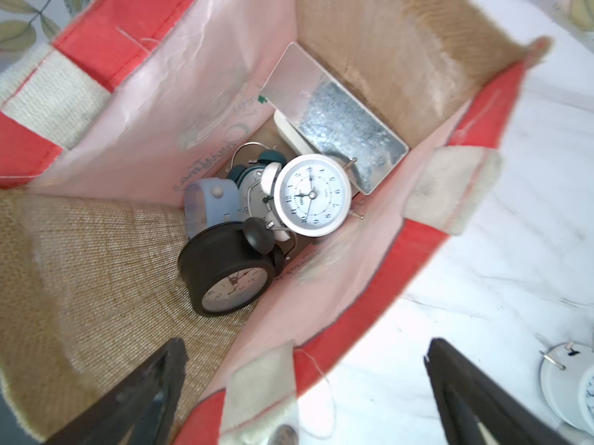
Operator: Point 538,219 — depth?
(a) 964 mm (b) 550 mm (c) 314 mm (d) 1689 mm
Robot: c
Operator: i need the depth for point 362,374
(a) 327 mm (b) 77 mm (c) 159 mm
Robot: a
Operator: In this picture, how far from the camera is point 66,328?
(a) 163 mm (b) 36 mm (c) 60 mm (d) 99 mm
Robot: a
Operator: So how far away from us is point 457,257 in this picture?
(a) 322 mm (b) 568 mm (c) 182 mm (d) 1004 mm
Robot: a
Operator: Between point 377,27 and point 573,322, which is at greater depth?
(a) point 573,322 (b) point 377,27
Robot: a
